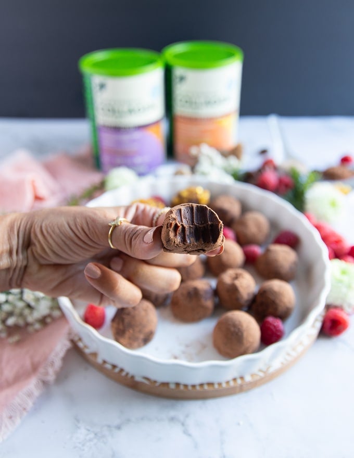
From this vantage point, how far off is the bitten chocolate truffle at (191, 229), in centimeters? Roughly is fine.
~45 centimeters
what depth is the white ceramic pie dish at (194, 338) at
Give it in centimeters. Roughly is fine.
~60 centimeters
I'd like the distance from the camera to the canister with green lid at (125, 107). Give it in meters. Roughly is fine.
~0.78 meters
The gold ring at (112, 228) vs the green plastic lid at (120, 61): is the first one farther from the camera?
no
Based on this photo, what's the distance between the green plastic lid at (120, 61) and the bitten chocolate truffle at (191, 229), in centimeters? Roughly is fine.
~44 centimeters
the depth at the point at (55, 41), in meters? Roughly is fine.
~0.91 meters
